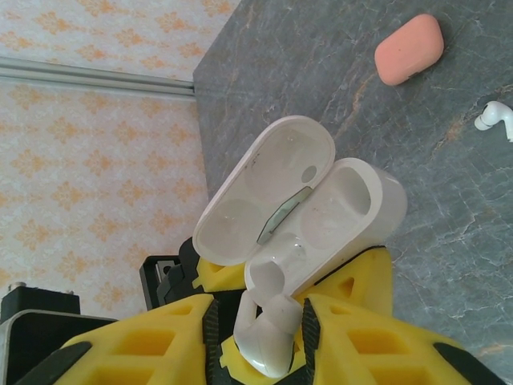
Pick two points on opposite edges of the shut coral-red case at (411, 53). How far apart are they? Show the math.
Physical size ≈ 4.4 cm
Edge pixels: (396, 30), (422, 70)
Size in the image = √((422 - 396)² + (70 - 30)²) = 48 px
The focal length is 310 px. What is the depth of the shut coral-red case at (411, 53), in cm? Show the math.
Depth = focal length × physical size / size in the image = 310 × 4.4 / 48 = 28.4 cm
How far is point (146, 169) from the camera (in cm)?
73.8
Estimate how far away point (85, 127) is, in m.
0.686
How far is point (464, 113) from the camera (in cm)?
25.5
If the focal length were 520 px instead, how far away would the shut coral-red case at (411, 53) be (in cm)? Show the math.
Depth = focal length × physical size / size in the image = 520 × 4.4 / 48 = 47.7 cm
